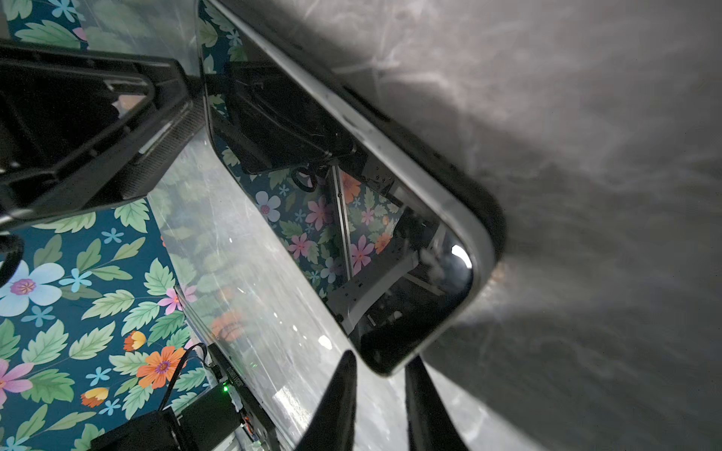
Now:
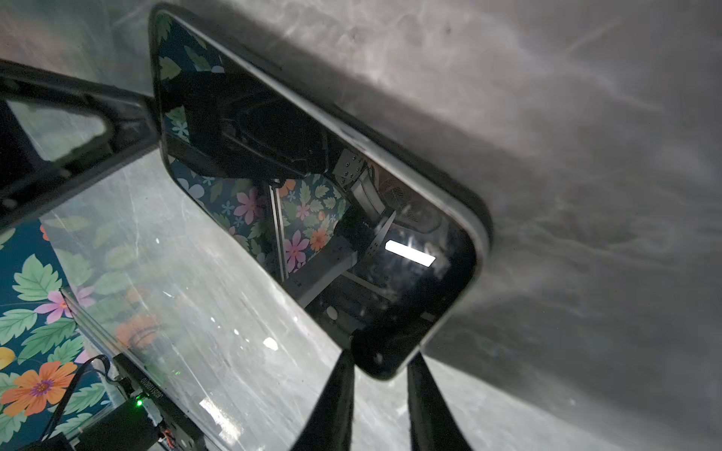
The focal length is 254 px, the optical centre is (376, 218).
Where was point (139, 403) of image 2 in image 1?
[225, 388]
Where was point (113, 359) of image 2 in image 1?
[208, 347]
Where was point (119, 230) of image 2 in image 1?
[205, 233]
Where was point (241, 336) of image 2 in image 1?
[299, 332]
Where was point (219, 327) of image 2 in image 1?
[280, 322]
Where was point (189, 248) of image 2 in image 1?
[253, 245]
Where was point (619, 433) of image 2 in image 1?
out of view
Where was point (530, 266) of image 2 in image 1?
[673, 238]
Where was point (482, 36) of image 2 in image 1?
out of view
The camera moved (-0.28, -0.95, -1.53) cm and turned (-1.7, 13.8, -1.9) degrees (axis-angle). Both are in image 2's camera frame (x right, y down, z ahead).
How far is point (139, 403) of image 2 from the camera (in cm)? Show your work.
Same point in image 1: (225, 388)
Lens distortion: small, but non-square pixels can throw off triangulation
Depth: about 31.7 cm
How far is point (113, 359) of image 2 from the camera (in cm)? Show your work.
Same point in image 1: (208, 347)
Lens distortion: small, but non-square pixels can throw off triangulation
Depth: about 36.1 cm
